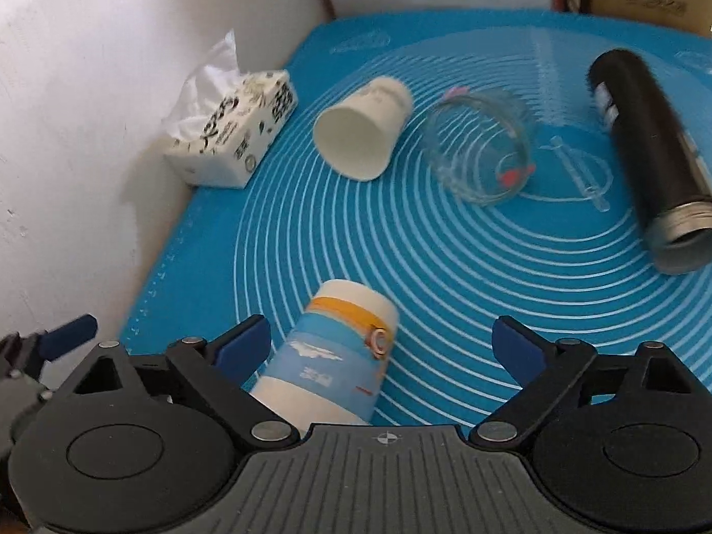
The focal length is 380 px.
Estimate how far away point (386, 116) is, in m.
0.292
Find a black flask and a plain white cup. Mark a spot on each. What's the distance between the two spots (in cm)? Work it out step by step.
Black flask: at (649, 159), depth ≈ 21.4 cm
Plain white cup: at (362, 133), depth ≈ 29.0 cm
Offset across the image ≈ 20.0 cm
Depth offset = 29.0 - 21.4 = 7.6 cm
Total distance = √(offset across the image² + depth offset²) = √(20.0² + 7.6²) = 21.4 cm
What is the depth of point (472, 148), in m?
0.294
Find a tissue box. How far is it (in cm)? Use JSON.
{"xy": [235, 133], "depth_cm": 32.4}
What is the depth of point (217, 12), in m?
0.364
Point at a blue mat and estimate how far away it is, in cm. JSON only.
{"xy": [491, 282], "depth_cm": 24.7}
